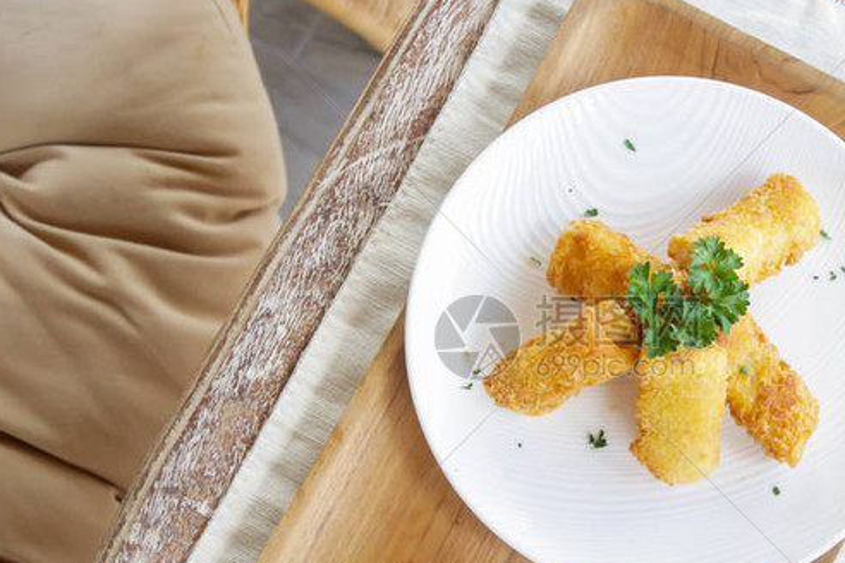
Please estimate the real-world length of the golden fried spring roll located at 565,361, taking its longest visible dimension. Give it in m.
0.066 metres
Quick check: width of the golden fried spring roll located at 565,361, in m?
0.029 metres
I want to know how far the golden fried spring roll located at 565,361 is from the white ceramic plate located at 797,309. Give it in m.
0.112 metres
Looking at this photo, what's the depth of the white ceramic plate, in m?
0.646 metres
